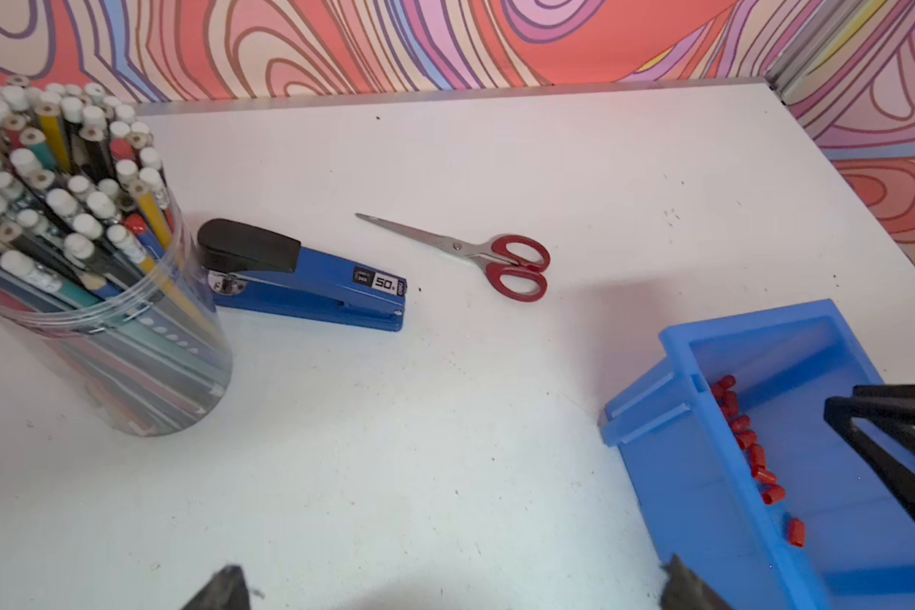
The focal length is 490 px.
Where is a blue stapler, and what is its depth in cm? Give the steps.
Pixel: (273, 276)
Endpoints: (294, 316), (304, 247)
Apparent size = √((304 − 294)² + (316 − 247)²) = 70 px
Real size ≈ 5.3 cm
Distance = focal length × real size ÷ apparent size = 490 × 5.3 ÷ 70 = 37.1 cm
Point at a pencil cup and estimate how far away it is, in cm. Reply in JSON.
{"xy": [137, 349], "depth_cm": 23.9}
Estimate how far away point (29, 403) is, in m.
0.309
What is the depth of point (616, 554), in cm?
34.8
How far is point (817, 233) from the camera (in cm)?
57.9
